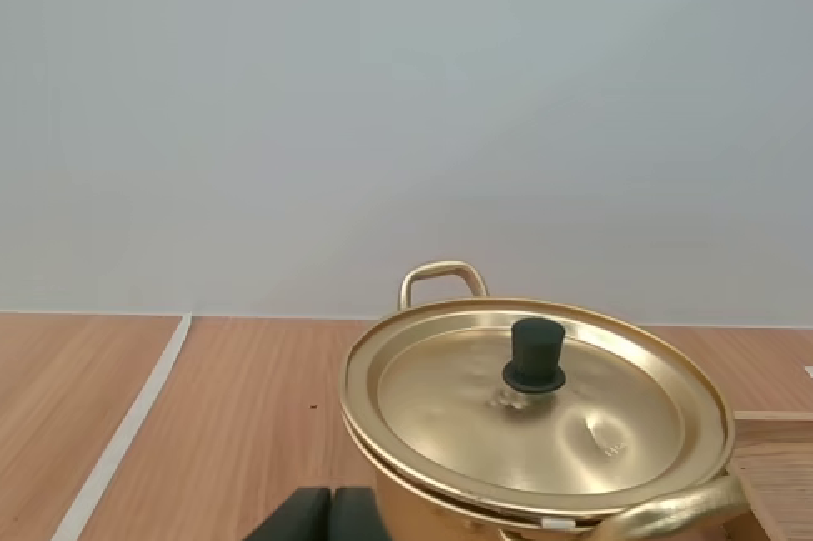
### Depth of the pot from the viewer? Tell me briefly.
Maybe 25.5 cm.

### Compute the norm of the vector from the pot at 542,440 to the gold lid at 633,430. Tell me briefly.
About 4.2 cm apart.

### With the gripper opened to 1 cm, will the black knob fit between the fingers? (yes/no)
No

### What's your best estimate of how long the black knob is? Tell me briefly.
close to 3.1 cm

